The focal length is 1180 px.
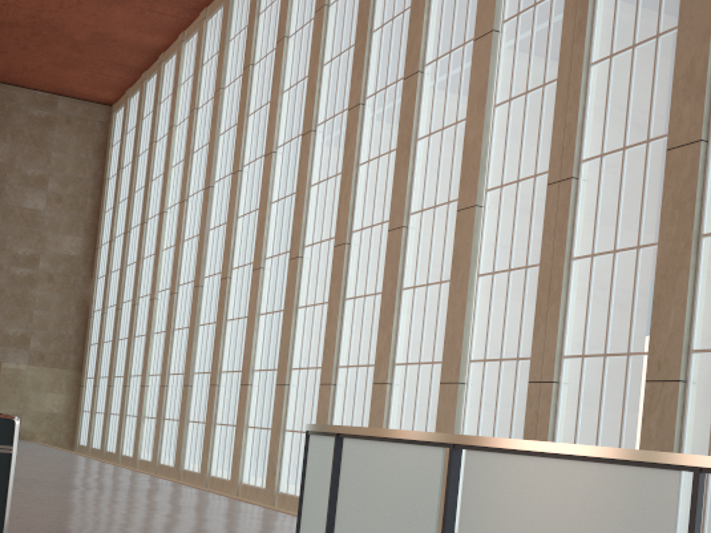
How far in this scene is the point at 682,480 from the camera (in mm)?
16427

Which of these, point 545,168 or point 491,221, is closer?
point 545,168

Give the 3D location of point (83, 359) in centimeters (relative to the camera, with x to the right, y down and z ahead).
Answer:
(-1379, 474, 5981)

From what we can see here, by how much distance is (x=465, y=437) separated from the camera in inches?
382

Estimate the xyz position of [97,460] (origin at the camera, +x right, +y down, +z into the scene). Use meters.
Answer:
(-9.16, 6.89, 41.57)

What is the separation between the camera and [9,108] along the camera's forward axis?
59.7 metres

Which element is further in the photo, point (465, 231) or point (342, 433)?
point (465, 231)

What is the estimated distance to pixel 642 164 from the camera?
1864 cm

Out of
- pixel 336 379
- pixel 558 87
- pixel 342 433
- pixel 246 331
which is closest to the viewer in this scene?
pixel 342 433

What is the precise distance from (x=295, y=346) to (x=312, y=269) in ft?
7.13

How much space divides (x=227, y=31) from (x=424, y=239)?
776 inches

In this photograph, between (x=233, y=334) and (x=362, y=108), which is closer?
(x=362, y=108)

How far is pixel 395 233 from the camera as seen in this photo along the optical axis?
2662 centimetres

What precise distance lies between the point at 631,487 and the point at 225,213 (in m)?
32.5

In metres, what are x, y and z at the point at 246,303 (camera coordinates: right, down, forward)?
(-3.35, 1.17, 36.45)

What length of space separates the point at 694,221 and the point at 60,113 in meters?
48.3

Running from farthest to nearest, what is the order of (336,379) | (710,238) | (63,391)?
(63,391) → (336,379) → (710,238)

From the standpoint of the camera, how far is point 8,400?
58.2 m

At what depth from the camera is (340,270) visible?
29.3 m

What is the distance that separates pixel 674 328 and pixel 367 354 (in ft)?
37.3

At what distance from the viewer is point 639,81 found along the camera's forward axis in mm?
19092

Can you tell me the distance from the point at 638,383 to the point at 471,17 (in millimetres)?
10275

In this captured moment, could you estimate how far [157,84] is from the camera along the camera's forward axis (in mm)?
52148
